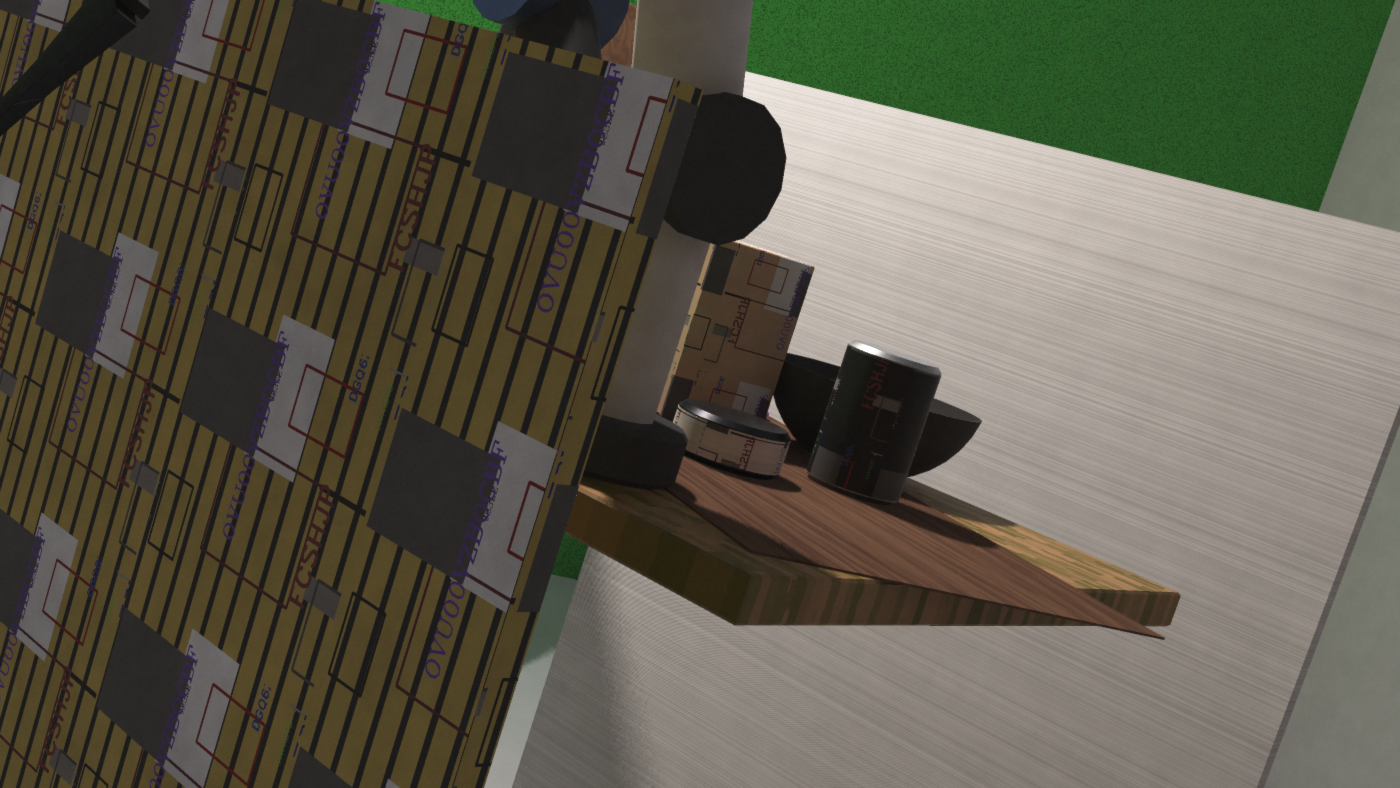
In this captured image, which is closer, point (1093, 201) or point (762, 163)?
point (762, 163)

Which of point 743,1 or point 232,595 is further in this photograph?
point 743,1

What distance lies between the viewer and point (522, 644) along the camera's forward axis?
2.341 feet

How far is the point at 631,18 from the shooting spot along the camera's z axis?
2799 mm

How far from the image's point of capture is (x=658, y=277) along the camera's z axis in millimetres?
964

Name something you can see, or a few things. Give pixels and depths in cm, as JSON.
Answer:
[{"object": "can", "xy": [873, 423], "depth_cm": 119.4}]

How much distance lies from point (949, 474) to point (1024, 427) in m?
0.102

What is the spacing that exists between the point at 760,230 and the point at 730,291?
2.229 feet

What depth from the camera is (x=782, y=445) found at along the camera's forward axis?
1151 millimetres

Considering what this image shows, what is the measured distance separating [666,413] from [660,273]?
0.351 meters

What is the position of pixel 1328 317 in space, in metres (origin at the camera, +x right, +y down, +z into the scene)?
(0.591, -0.072, 1.524)

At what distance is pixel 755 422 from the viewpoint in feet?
3.834

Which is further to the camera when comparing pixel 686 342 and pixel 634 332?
pixel 686 342

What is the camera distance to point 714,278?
4.238 ft

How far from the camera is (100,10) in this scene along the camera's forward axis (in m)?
0.709

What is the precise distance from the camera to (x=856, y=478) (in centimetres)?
119.8

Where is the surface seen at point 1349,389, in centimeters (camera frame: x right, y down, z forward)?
(60.3, -0.4, 150.4)

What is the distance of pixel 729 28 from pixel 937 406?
590mm
